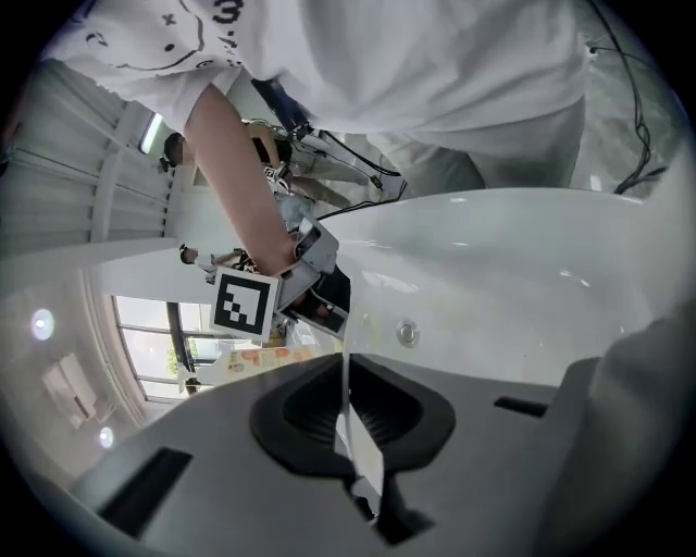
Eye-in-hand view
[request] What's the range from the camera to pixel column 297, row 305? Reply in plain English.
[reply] Pixel column 297, row 305 has a depth from the camera of 16.9cm.
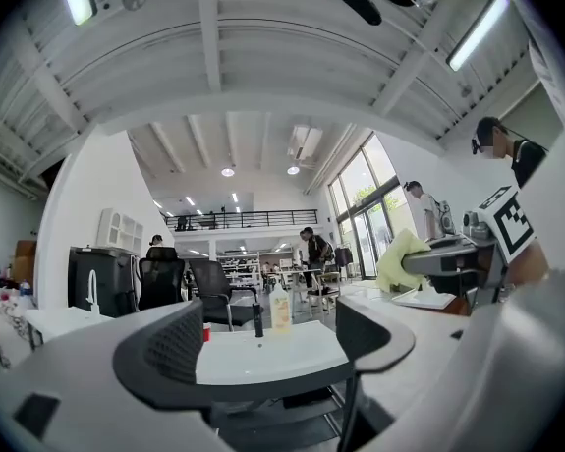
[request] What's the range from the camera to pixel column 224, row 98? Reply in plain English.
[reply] Pixel column 224, row 98 has a depth from the camera of 107.5cm.
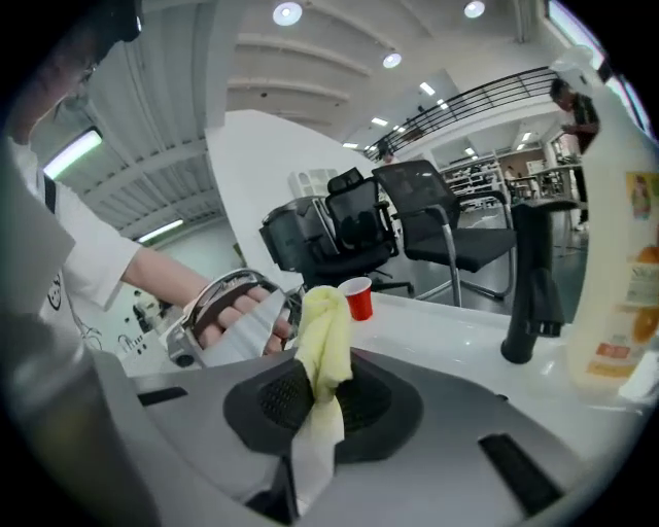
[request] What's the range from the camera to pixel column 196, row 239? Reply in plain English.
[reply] Pixel column 196, row 239 has a depth from the camera of 335.1cm.
